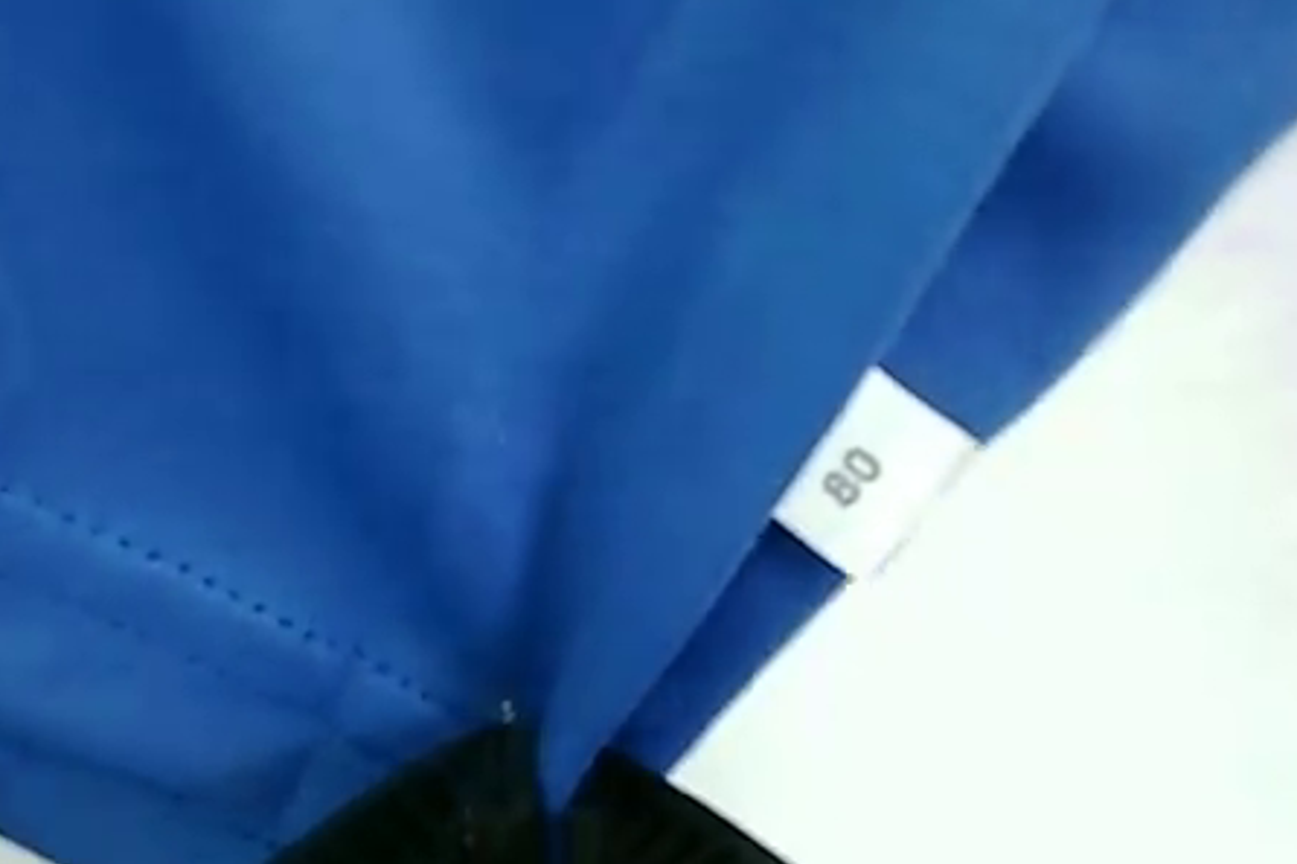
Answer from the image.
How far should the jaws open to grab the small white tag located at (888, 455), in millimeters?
17 millimeters
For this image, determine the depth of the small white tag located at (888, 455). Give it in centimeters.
12.1 centimeters
